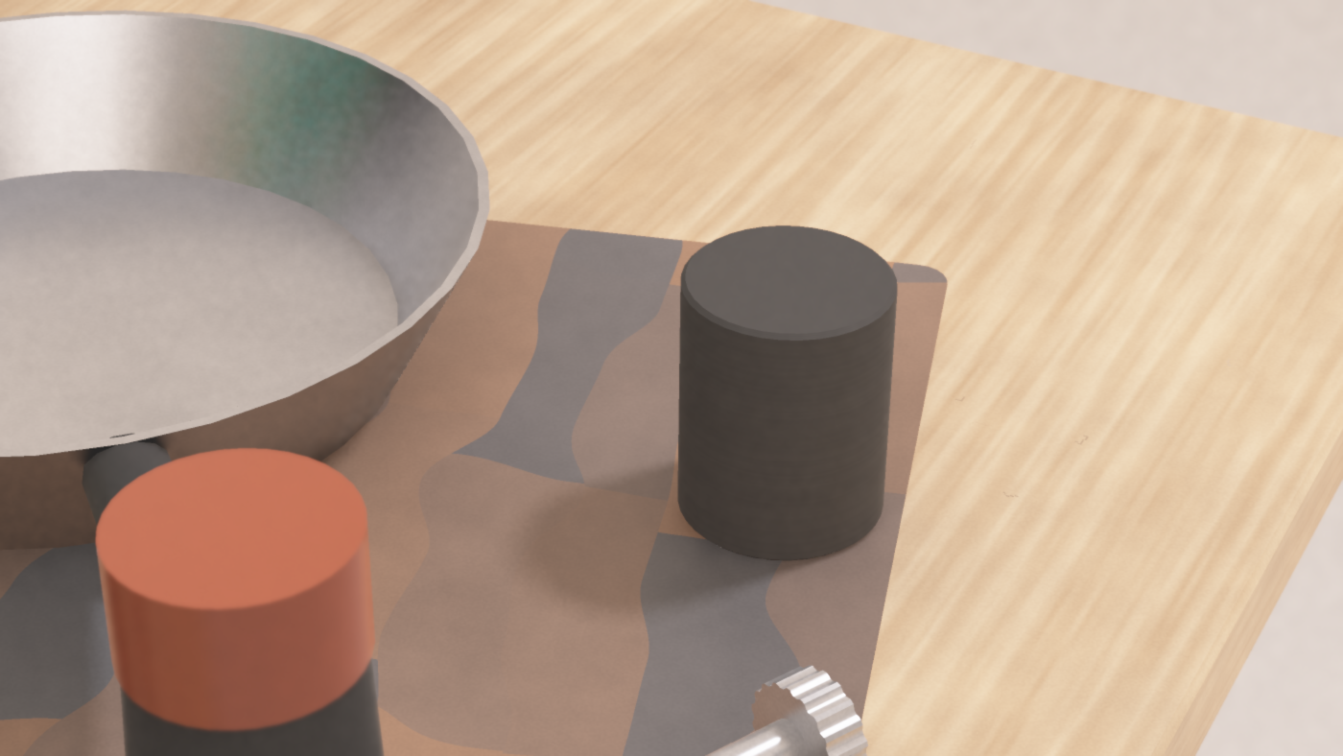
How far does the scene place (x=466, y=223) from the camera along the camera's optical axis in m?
0.738

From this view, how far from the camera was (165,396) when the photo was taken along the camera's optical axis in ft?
2.389

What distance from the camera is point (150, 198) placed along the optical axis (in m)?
0.818

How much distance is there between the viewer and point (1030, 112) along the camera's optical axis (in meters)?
0.879

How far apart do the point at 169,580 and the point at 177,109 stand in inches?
21.91

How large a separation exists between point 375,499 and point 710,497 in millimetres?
89

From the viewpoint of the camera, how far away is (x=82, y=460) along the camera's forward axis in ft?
2.104

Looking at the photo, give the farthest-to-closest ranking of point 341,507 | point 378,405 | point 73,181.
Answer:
point 73,181
point 378,405
point 341,507

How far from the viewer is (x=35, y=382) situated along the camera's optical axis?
0.734m

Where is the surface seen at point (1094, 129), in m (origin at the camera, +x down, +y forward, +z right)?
(-0.080, 0.869, 0.136)

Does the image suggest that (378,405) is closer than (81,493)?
No

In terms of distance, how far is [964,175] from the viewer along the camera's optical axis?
844 mm

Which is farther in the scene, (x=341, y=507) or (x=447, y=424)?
(x=447, y=424)

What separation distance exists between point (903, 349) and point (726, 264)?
0.355ft

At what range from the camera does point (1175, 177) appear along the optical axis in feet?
2.767

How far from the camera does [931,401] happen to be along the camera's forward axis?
738 mm

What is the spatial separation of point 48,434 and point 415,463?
9.8 centimetres

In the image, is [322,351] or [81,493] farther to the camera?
[322,351]

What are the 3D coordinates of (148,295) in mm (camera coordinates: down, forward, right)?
(-24, 772, -150)

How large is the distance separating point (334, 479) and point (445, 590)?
1.180 ft

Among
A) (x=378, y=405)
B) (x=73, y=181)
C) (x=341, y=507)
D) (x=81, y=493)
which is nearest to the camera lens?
(x=341, y=507)

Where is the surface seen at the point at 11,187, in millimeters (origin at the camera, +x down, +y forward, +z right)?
(-58, 823, -201)

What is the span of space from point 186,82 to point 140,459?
0.229 meters
